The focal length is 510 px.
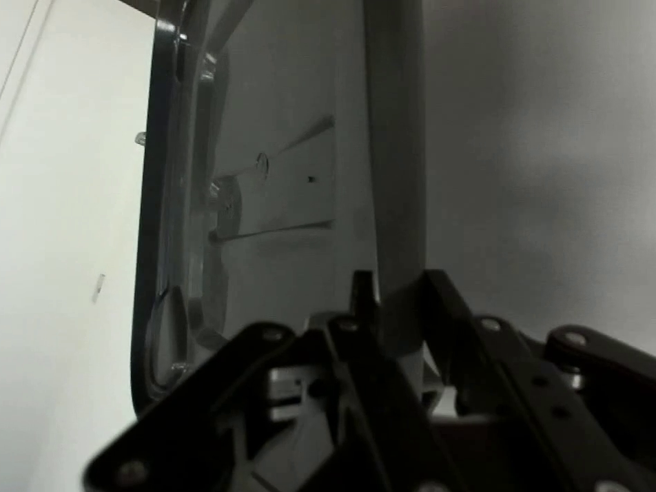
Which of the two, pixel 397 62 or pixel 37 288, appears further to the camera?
pixel 37 288

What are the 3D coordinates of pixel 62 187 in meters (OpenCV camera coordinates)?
(-1.189, -0.261, 2.205)

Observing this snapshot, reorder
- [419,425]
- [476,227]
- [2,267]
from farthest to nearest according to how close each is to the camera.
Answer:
1. [2,267]
2. [476,227]
3. [419,425]

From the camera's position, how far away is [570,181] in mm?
310

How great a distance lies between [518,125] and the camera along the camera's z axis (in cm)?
33.9

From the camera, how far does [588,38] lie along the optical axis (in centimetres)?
30.9

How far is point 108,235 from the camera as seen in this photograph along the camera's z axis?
2223mm

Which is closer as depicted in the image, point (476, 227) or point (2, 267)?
point (476, 227)

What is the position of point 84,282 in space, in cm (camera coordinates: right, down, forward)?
(-108.4, 16.4, 219.5)

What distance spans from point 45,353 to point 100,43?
1446 mm

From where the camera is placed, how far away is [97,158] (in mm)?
2294

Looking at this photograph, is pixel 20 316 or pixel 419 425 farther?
pixel 20 316

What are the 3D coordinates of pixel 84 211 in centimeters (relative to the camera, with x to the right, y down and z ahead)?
(-110.3, -15.5, 223.6)

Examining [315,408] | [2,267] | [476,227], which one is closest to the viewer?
[315,408]

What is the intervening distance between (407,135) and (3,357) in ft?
7.81

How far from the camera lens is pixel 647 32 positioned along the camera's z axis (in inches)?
11.23

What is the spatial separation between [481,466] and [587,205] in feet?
0.84

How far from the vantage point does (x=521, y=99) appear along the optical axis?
339 millimetres

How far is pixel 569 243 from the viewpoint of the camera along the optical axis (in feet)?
1.00

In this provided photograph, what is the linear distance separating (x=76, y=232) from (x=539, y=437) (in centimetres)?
242.4

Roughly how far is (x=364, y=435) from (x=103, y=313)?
82.95 inches

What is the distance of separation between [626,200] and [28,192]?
237.2 centimetres

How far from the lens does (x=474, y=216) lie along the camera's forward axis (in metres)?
0.35
